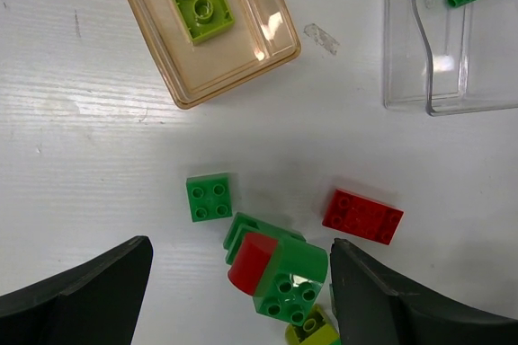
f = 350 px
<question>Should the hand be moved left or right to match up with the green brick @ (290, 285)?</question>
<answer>right</answer>
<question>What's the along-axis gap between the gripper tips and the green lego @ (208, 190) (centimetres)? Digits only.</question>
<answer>10</answer>
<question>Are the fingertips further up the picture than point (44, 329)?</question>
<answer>yes</answer>
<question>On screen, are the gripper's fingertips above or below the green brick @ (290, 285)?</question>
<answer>above</answer>
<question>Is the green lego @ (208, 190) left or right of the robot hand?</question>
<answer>left</answer>
